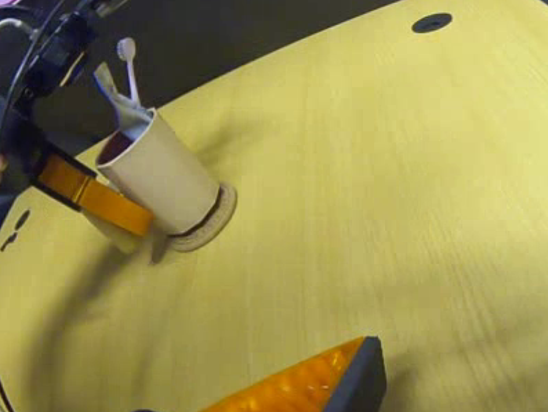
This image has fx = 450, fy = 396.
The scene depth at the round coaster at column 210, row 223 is 16 inches.
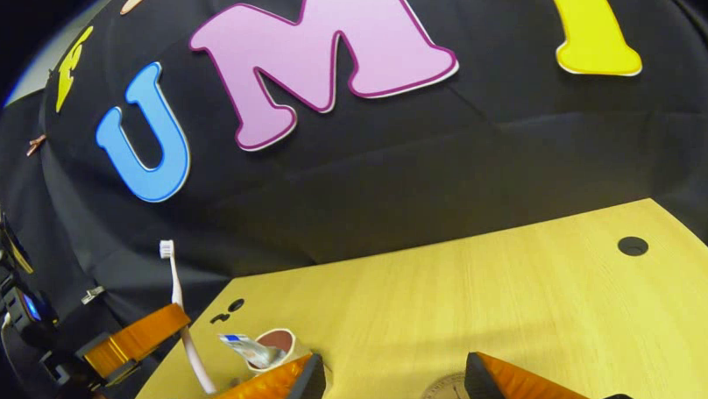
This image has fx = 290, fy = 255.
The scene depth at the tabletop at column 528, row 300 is 11 inches.
